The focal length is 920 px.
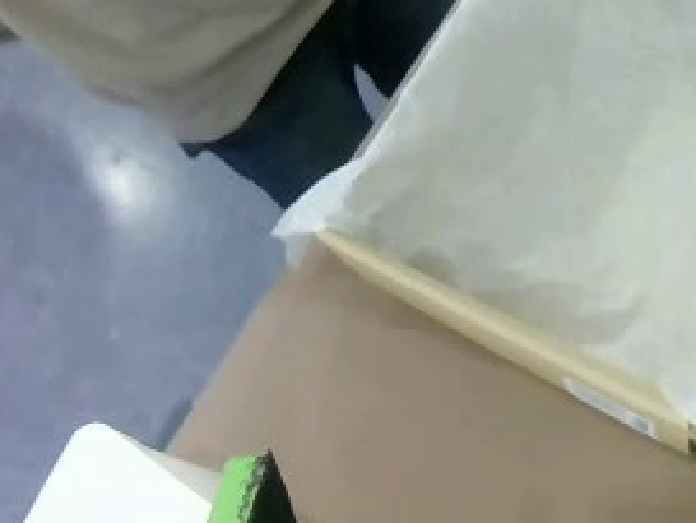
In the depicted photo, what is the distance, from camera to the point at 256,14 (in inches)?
26.51

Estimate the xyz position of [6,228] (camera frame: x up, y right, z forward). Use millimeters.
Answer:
(60, -796, 2064)

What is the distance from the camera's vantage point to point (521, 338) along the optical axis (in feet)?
1.376

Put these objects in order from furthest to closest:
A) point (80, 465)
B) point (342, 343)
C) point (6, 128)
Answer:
point (6, 128)
point (342, 343)
point (80, 465)

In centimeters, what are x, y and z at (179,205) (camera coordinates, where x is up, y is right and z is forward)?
(10.9, -34.4, 187.2)

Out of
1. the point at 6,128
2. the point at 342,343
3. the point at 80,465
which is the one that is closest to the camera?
the point at 80,465

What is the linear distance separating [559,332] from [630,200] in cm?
9.2

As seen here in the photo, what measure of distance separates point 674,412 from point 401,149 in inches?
7.96

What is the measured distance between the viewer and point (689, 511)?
48.0 cm

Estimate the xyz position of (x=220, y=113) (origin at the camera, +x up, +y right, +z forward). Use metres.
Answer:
(0.121, -0.107, 0.759)

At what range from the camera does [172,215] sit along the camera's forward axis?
1.875m

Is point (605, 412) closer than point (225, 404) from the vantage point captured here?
Yes

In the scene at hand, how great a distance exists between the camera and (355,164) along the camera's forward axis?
0.490 meters

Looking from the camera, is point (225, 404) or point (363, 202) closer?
point (363, 202)

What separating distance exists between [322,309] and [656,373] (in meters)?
0.216

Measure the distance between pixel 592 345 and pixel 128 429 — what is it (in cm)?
140.1

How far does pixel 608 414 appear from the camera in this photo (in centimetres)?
51.1

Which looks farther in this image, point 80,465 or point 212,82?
point 212,82

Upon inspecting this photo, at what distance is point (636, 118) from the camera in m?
0.558

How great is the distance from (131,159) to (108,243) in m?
0.188

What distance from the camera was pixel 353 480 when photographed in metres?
0.561

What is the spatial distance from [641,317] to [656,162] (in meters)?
0.099

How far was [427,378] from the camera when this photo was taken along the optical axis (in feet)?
1.845
